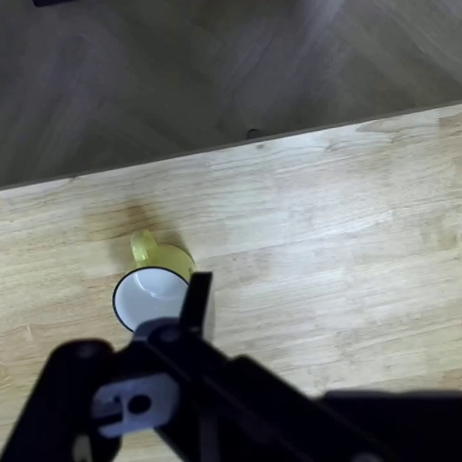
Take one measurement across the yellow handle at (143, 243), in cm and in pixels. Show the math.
Physical span ≈ 4.1 cm
Endpoints: (140, 230), (148, 264)
Apparent span = √((148 − 140)² + (264 − 230)²) = 35 px
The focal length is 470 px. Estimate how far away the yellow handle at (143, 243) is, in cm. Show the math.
Distance from the camera = focal length × physical span ÷ apparent span = 470 × 4.1 ÷ 35 = 55.1 cm
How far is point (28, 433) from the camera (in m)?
0.08
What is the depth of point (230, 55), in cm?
119.4
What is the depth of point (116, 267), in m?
0.62
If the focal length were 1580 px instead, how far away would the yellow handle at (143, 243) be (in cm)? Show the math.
Distance from the camera = focal length × physical span ÷ apparent span = 1580 × 4.1 ÷ 35 = 185.1 cm
